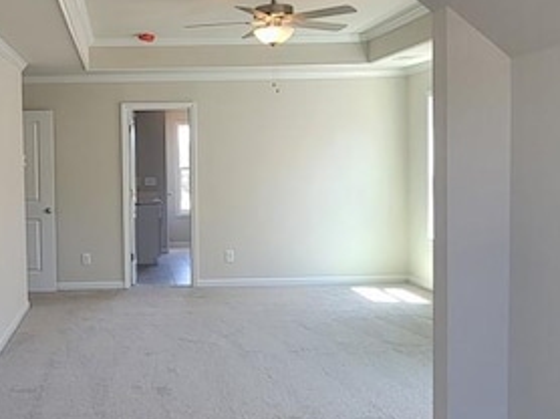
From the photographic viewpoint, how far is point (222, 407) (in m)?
3.90

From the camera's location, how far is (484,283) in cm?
249

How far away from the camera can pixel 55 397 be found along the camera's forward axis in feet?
12.8

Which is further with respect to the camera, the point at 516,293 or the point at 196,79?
the point at 196,79

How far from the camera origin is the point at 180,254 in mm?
11046

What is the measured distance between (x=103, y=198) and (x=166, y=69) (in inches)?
60.4

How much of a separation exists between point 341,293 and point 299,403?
11.0 ft

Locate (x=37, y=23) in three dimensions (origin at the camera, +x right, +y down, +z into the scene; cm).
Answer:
(-157, -121, 422)

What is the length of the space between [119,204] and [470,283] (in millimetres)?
5291

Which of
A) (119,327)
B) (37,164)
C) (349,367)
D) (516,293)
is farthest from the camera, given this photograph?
(37,164)

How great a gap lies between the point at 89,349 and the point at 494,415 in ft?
10.6

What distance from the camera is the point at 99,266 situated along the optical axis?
726 cm

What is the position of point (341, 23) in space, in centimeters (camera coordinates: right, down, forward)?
(50, -164, 624)

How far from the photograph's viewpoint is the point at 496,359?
2508 millimetres

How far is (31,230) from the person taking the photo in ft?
22.8

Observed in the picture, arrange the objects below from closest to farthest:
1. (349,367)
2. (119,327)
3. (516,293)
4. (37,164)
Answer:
(516,293)
(349,367)
(119,327)
(37,164)

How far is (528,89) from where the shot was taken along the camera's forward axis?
7.72 ft

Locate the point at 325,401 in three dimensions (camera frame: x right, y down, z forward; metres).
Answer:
(0.24, 1.11, 4.09)

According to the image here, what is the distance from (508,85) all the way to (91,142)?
17.9 ft

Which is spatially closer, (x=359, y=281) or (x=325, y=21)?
(x=325, y=21)

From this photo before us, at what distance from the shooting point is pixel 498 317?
2.50m

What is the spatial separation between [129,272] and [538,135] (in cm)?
568

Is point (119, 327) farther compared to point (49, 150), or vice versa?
point (49, 150)
